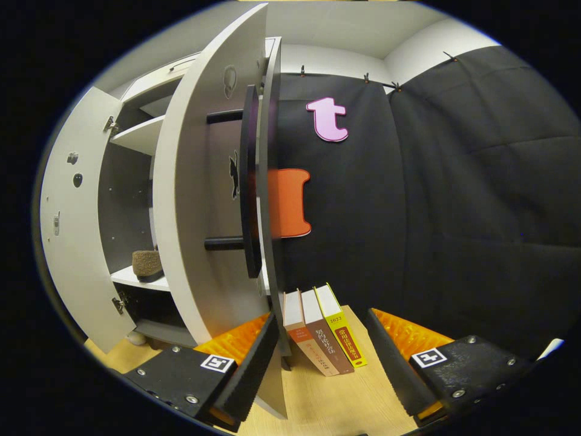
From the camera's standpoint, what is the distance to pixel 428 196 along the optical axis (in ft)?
2.253

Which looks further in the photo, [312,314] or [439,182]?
[439,182]

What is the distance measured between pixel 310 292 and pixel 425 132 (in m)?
0.909

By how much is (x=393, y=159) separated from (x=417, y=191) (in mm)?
207

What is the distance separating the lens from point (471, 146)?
0.452 meters

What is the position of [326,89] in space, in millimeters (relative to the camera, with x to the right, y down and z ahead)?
(156, -761, 787)

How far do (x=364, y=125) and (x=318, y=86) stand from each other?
0.347m

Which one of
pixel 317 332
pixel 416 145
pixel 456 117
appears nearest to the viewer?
pixel 317 332

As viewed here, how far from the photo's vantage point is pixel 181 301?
0.089 metres

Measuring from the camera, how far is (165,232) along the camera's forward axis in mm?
86

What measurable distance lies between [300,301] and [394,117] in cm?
108.1

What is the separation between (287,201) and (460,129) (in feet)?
2.754

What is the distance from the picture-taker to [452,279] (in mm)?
553

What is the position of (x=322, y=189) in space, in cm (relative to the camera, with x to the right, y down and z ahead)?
(13.4, -13.4, 79.3)

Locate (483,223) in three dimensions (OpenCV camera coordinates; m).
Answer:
(0.699, 0.015, 0.438)

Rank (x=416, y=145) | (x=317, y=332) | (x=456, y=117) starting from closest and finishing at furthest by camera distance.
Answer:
(x=317, y=332) < (x=456, y=117) < (x=416, y=145)

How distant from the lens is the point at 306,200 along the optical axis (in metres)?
0.795

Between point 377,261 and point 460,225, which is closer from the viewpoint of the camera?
point 460,225

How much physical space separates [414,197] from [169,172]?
932 millimetres

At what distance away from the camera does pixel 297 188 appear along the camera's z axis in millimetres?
787

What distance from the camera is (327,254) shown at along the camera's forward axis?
796mm

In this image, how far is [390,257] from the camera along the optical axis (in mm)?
786

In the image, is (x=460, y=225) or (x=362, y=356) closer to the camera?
(x=362, y=356)
